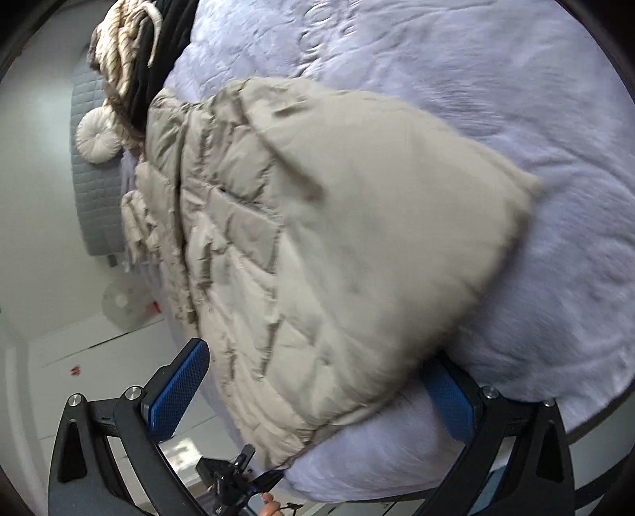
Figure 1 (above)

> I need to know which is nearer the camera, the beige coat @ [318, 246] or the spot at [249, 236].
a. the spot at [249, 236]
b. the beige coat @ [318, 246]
b
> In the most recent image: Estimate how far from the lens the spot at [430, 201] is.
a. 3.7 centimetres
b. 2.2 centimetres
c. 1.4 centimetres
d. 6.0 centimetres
d
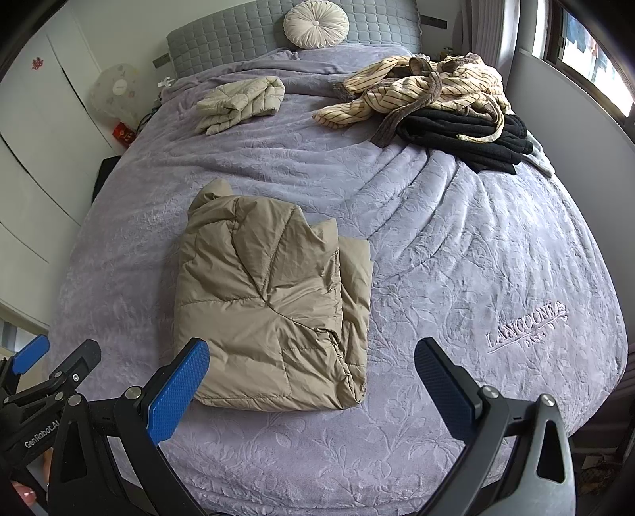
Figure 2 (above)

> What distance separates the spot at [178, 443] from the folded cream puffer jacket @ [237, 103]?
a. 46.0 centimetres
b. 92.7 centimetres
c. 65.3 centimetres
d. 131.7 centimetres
b
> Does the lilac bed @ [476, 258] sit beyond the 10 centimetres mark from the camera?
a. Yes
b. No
a
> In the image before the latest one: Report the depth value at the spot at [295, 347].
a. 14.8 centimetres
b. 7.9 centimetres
a
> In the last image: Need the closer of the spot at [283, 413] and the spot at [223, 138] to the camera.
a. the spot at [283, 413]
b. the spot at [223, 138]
a
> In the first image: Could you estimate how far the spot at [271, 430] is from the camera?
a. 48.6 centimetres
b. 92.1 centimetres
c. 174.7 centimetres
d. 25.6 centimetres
d
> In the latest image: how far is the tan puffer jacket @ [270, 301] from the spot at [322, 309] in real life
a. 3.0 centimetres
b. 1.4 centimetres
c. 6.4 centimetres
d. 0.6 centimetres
c
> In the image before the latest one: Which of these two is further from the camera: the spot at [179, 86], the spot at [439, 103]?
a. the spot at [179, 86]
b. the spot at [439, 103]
a
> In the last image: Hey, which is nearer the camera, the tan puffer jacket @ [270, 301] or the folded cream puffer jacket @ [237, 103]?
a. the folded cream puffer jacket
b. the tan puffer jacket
b
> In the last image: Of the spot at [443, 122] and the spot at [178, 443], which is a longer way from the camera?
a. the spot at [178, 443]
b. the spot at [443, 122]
b
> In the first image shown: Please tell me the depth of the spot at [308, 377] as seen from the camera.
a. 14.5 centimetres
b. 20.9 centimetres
a
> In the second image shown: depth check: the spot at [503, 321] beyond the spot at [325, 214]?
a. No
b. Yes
a
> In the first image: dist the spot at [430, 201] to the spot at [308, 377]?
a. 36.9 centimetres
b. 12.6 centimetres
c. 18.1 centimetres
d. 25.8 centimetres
b
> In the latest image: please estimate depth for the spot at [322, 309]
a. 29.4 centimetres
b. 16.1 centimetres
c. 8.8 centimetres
a
